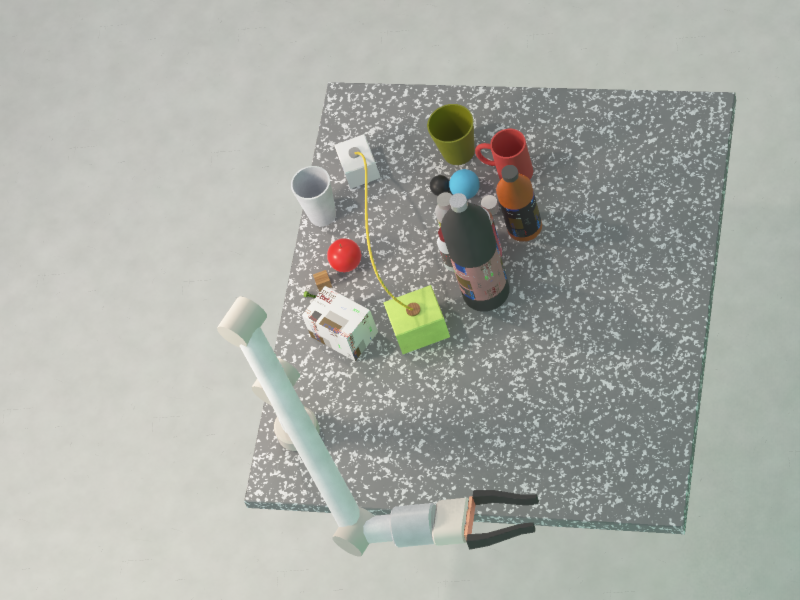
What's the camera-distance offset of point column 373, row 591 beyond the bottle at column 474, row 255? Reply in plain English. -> The depth offset of point column 373, row 591 relative to the bottle at column 474, row 255 is 0.89 metres.
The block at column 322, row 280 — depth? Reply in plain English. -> Seen from the camera, the block at column 322, row 280 lies at a depth of 5.43 metres.
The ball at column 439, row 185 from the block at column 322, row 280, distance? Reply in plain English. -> The segment joining the ball at column 439, row 185 and the block at column 322, row 280 has a length of 0.28 metres.
